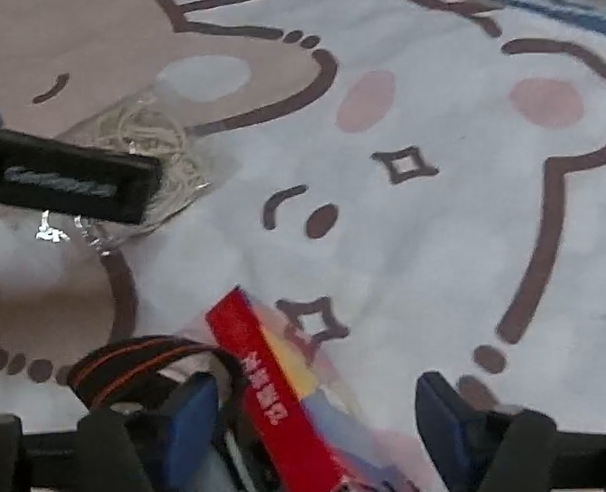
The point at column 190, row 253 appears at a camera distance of 29 centimeters.
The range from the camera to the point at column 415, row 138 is 32 centimeters.
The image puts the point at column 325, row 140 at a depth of 33 centimeters.
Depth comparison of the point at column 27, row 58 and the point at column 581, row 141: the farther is the point at column 27, row 58.
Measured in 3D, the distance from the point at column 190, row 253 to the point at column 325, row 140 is 10 centimeters.
